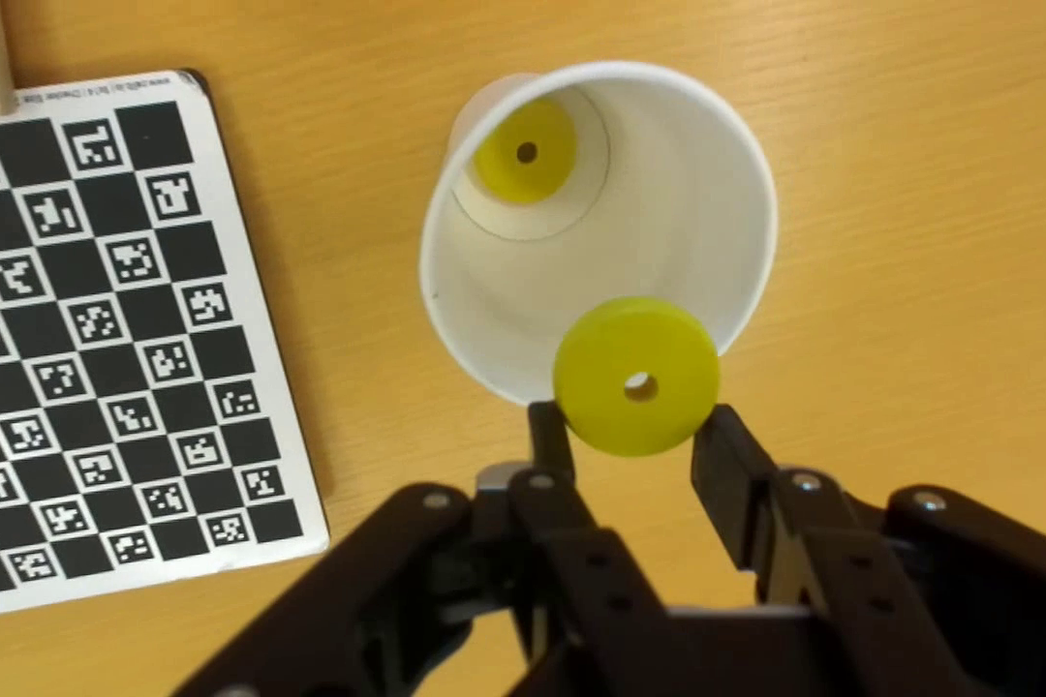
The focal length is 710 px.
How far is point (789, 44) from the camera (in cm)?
25.8
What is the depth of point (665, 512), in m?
0.36
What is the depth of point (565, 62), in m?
0.25
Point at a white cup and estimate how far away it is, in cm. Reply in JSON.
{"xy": [686, 224], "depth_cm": 21.2}
